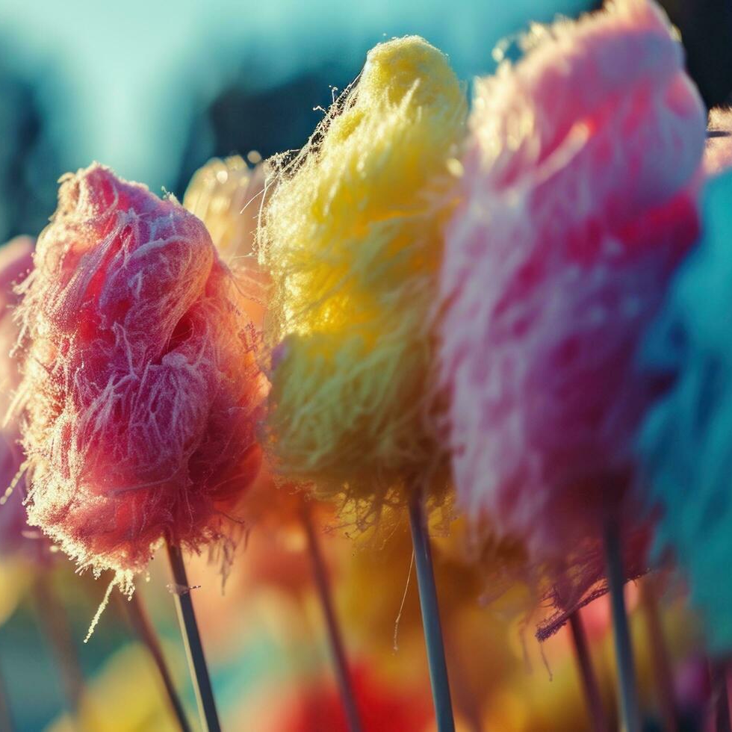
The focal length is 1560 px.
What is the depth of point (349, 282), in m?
0.815
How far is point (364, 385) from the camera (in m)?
0.803
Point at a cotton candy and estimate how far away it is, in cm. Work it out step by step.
Position in the image: (361, 281)
Edge pixels: (338, 491), (394, 39)
Size in the image = sqrt((394 - 338)**2 + (491 - 39)**2) = 455 px
Actual size ~ 24.0 cm
Distance = focal length * actual size / size in the image = 1560 * 24.0 / 455 = 82.3 cm
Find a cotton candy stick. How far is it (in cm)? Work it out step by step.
Position in the image: (586, 673)
Edge pixels: (573, 615), (600, 730)
Size in the image = sqrt((600 - 573)**2 + (730 - 615)**2) = 118 px
Actual size ~ 6.8 cm
Distance = focal length * actual size / size in the image = 1560 * 6.8 / 118 = 89.9 cm
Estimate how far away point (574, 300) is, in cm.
70.2
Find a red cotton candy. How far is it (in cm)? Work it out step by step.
Position in the image: (134, 378)
Edge pixels: (107, 168), (143, 568)
Size in the image = sqrt((143 - 107)**2 + (568 - 168)**2) = 402 px
Actual size ~ 22.8 cm
Distance = focal length * actual size / size in the image = 1560 * 22.8 / 402 = 88.5 cm
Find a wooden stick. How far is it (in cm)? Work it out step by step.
Position in the image: (432, 616)
Edge pixels: (416, 494), (445, 730)
Size in the image = sqrt((445 - 416)**2 + (730 - 494)**2) = 238 px
Actual size ~ 13.0 cm
Distance = focal length * actual size / size in the image = 1560 * 13.0 / 238 = 85.2 cm
